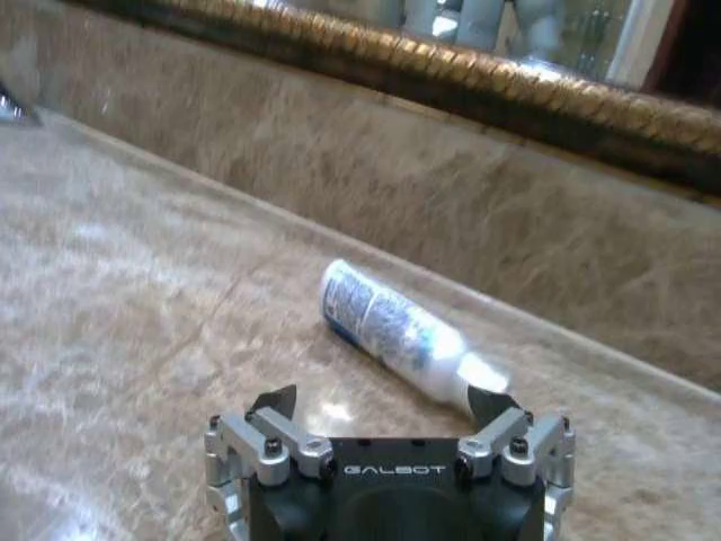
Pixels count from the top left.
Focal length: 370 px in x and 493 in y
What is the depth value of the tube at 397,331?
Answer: 9.6 inches
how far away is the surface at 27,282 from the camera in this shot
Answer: 9.9 inches
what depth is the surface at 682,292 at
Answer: 13.4 inches
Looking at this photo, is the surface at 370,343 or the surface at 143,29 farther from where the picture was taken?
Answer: The surface at 143,29
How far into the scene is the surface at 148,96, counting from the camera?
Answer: 19.9 inches
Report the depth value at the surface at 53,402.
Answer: 7.2 inches
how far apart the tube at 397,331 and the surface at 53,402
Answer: 7.5 inches
